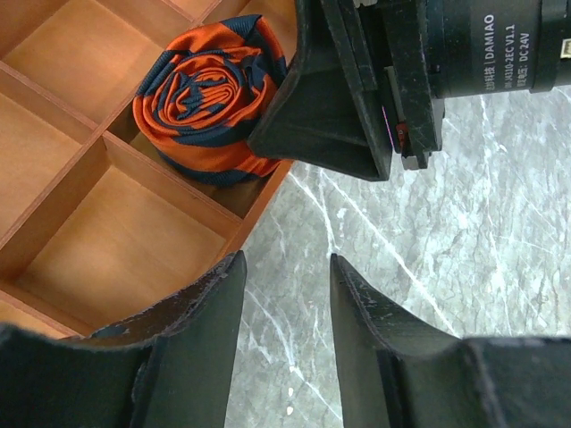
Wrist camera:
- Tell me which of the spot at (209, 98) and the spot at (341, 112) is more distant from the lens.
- the spot at (209, 98)
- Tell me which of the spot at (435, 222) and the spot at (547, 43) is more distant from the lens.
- the spot at (435, 222)
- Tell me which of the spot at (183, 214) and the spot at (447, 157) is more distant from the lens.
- the spot at (447, 157)
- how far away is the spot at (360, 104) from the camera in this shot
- approx. 139 millimetres
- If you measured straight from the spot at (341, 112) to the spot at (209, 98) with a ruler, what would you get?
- approx. 69 millimetres
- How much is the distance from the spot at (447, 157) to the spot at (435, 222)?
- approx. 59 millimetres
